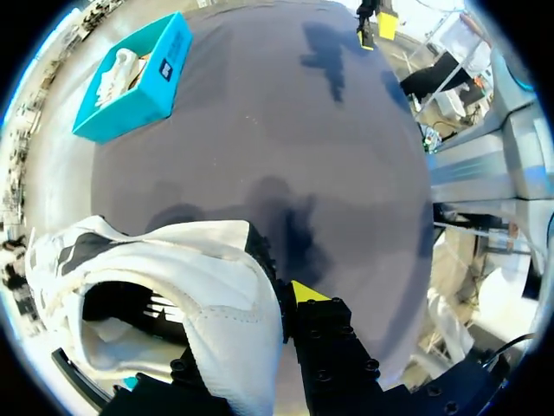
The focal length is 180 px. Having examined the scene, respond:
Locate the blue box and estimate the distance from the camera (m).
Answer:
(165, 78), 0.289 m

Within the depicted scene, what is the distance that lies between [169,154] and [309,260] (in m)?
0.381

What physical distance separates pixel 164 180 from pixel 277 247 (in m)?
0.286

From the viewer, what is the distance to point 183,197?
13.72 inches

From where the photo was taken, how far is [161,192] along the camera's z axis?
34.8 cm

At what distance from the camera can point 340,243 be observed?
35.2 centimetres

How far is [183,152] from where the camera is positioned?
34.9cm

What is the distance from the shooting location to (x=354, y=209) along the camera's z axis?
0.353 meters

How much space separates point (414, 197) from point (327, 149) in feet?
0.824

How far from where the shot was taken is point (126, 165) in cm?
34.7

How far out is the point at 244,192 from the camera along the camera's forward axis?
0.350 meters

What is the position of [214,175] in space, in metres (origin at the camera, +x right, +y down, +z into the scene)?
(-0.123, -0.074, 0.350)

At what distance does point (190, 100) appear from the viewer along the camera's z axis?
351mm

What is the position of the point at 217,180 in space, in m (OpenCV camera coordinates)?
(-0.115, -0.063, 0.350)

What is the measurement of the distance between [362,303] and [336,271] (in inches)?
4.58
